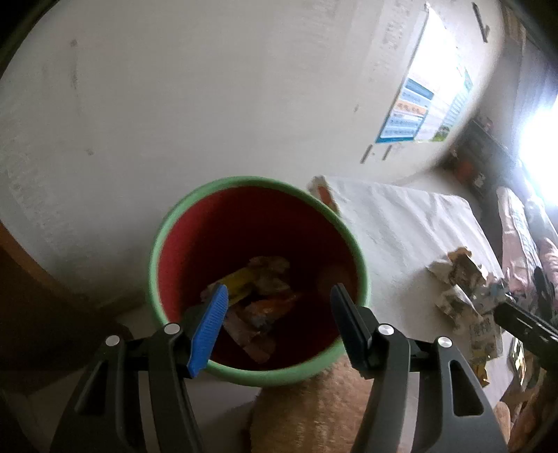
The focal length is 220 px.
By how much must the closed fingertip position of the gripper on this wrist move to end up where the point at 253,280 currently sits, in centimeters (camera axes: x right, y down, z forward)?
(-4.6, 4.4, 24.1)

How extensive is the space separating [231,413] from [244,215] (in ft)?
1.917

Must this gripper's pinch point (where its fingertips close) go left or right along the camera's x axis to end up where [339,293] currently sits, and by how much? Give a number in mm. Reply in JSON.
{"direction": "right", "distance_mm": 30}

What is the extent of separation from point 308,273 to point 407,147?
0.944m

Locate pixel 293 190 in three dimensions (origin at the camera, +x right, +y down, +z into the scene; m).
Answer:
(0.018, -0.061, 0.279)

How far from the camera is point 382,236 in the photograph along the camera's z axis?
30.7 cm

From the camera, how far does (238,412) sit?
0.466 meters

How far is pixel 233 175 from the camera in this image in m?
0.432

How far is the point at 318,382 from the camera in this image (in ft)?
0.488

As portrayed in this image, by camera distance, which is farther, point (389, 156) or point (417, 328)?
point (389, 156)

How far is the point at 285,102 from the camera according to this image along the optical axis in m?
0.353

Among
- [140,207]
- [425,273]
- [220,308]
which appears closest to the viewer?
[220,308]

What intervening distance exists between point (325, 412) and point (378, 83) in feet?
2.184

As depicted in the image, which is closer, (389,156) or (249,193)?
(249,193)

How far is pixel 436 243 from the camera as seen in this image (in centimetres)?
33.1

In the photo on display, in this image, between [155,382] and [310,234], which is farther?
[310,234]

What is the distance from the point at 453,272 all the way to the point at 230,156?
1.426 feet

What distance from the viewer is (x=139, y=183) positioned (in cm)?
30.6

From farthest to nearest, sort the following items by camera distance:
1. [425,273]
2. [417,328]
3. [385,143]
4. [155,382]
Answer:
[385,143], [425,273], [417,328], [155,382]

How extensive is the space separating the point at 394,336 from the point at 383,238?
26.6cm

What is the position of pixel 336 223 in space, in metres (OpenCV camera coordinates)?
(0.072, -0.016, 0.262)

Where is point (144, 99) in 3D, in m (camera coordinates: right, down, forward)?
(-0.187, -0.189, 0.206)

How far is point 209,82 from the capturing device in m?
0.246

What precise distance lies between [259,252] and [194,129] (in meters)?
0.237

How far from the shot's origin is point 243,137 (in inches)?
14.58

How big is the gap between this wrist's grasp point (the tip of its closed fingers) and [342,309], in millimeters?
48

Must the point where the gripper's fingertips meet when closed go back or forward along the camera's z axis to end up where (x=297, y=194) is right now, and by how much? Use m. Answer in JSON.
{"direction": "forward", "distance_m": 0.148}
